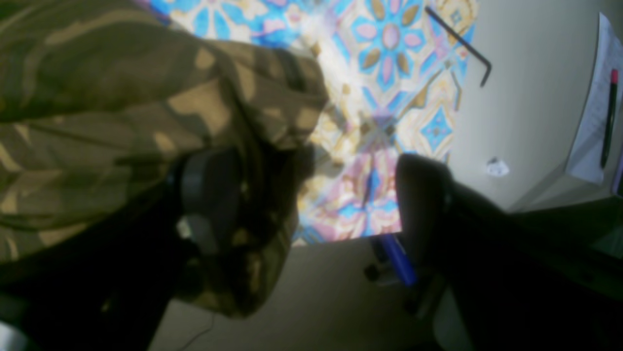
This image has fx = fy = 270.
The estimated distance from the point at x=404, y=92 to the thin dark L-shaped rod at x=464, y=42 is 3.0 in.
From the point at x=14, y=207 to the point at x=414, y=110 it is 9.9 in.
Seen from the camera, the thin dark L-shaped rod at x=464, y=42 lies at a depth of 9.1 in.
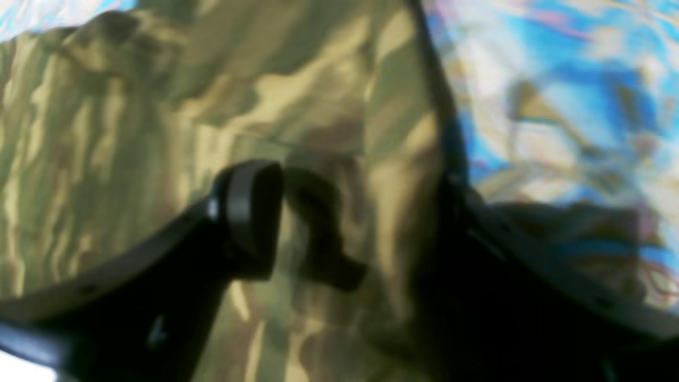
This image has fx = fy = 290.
The estimated distance from the point at x=676, y=254 to the point at x=676, y=144 is 1.3 in.
Seen from the camera, the point at x=676, y=144 lies at a depth of 3.3 in.
